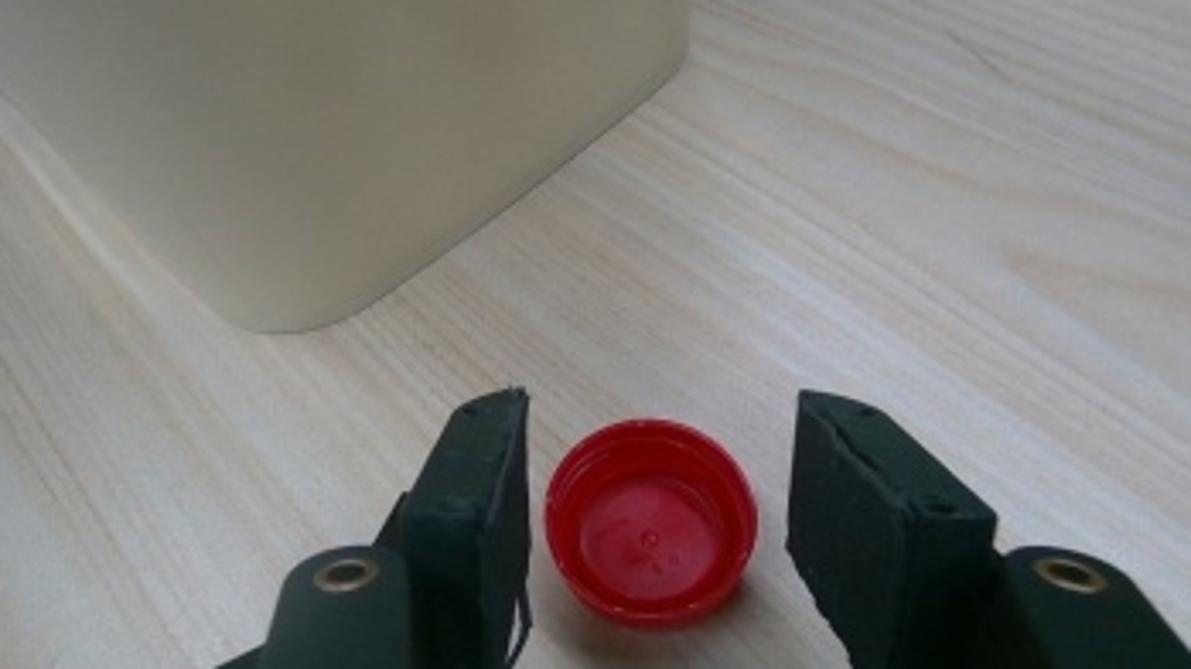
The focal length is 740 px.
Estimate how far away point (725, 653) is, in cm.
11.5
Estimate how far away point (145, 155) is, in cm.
11.5
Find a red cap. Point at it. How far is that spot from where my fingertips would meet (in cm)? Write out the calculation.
Where the fingertips would meet: pixel (654, 442), depth: about 11.2 cm
Red cap: pixel (650, 496), depth: about 12.5 cm
Ahead = object depth - fingertip depth = 12.5 - 11.2 = 1.3 cm
Right of the fingertips: about 0.0 cm
Down from the fingertips: about 1.0 cm
Straight-line distance = sqrt(ahead^2 + right^2 + down^2) = sqrt(1.3^2 + 0.0^2 + 1.0^2) = 1.6 cm
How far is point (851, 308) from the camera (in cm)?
14.7
